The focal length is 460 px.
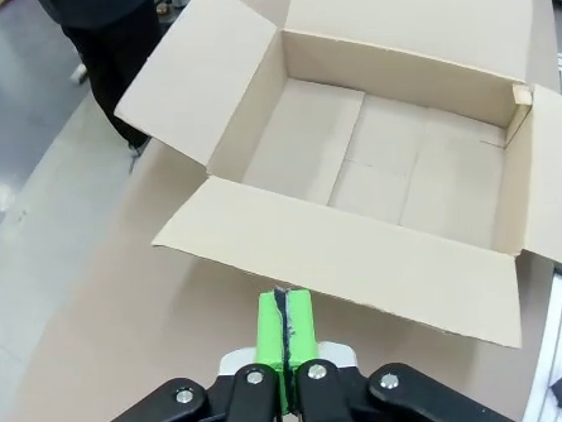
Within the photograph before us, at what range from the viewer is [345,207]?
60.4 cm

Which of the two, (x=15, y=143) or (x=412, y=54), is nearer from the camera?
(x=412, y=54)

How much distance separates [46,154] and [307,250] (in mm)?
1616

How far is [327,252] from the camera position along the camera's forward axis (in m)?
0.43

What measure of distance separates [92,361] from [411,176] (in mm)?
481

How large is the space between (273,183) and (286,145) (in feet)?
0.24

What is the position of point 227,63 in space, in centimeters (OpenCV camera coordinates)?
(-6.6, -18.7, 55.9)

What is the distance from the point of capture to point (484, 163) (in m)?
0.61

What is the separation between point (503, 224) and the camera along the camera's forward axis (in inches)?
20.85

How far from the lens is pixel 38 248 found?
1476mm

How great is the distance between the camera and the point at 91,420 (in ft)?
1.51

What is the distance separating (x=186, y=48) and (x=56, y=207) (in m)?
1.25

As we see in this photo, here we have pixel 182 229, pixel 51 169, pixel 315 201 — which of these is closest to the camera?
pixel 182 229

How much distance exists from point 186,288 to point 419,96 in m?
0.42

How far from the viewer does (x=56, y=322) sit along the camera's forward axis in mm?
521

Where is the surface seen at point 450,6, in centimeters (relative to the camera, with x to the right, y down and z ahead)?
(23.4, -27.2, 55.0)

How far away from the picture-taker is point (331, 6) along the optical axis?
594 millimetres

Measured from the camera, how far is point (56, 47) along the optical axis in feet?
6.61

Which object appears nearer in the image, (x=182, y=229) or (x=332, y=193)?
(x=182, y=229)

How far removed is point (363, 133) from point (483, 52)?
0.689 feet

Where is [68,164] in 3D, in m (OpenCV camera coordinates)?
(-0.826, -0.177, 1.650)

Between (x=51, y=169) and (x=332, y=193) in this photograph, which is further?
(x=51, y=169)

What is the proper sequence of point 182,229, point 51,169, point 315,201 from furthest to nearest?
point 51,169 → point 315,201 → point 182,229
